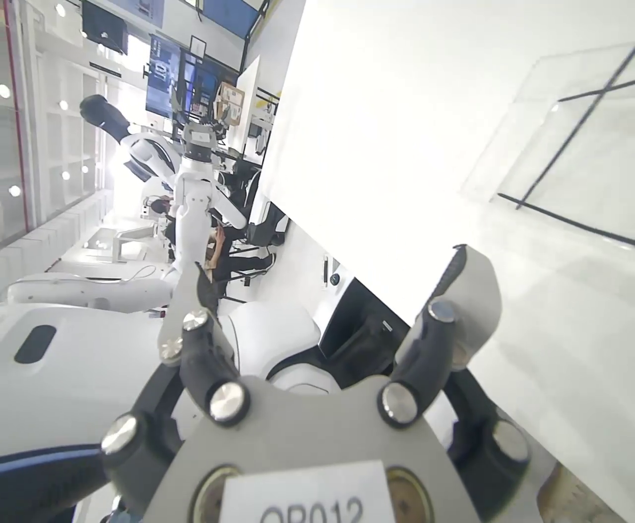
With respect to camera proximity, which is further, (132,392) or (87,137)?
(87,137)

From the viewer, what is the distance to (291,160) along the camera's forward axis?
565 millimetres

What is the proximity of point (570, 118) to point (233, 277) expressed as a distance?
2.534 meters

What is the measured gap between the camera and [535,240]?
0.161 metres

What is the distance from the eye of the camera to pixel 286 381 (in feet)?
1.468

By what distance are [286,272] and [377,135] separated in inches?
76.41

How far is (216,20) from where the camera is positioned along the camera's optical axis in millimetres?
3578

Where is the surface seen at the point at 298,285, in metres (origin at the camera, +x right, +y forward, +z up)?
(-0.201, 1.977, -0.305)

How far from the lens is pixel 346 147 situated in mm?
377

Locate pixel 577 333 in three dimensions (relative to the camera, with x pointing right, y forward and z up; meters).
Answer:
(0.157, 0.137, -0.052)

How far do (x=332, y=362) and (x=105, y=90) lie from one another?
20.750 feet

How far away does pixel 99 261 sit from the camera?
432.5 centimetres

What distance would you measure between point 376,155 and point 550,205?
8.11 inches

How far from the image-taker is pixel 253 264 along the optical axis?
2355mm

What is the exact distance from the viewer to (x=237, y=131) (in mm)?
1695

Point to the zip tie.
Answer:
(572, 131)

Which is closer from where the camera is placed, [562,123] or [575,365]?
[575,365]

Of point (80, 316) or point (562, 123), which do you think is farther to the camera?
point (80, 316)
